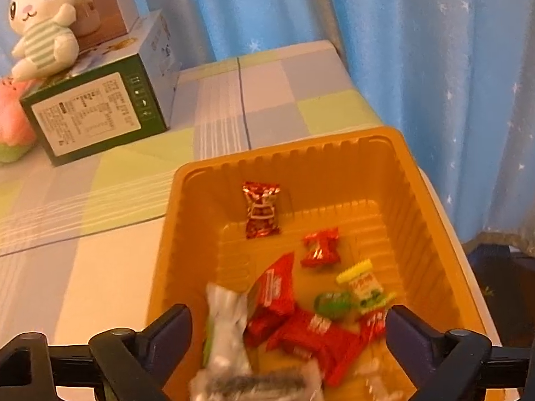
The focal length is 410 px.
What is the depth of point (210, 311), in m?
0.315
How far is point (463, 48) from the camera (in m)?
0.710
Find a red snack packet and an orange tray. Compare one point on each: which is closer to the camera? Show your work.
Red snack packet: pixel (321, 244), depth ≈ 35.7 cm
Orange tray: pixel (358, 182), depth ≈ 39.8 cm
Compare the depths: 35.7 < 39.8
Answer: red snack packet
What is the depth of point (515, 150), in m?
0.927
